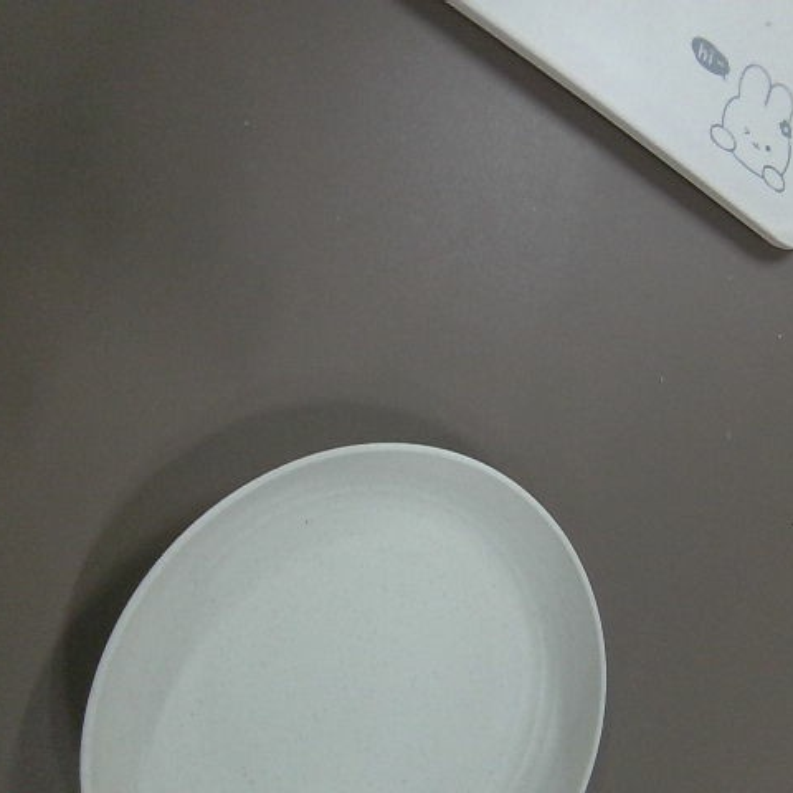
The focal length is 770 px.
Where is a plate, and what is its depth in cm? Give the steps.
Pixel: (342, 638)
Edge pixels: (119, 617), (598, 617)
Size in the image = 598 - 119 = 479 px
Physical size ~ 20.3 cm
Depth = focal length * physical size / size in the image = 770 * 20.3 / 479 = 32.6 cm
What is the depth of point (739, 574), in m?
0.452
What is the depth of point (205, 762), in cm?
28.6
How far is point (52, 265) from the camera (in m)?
0.257
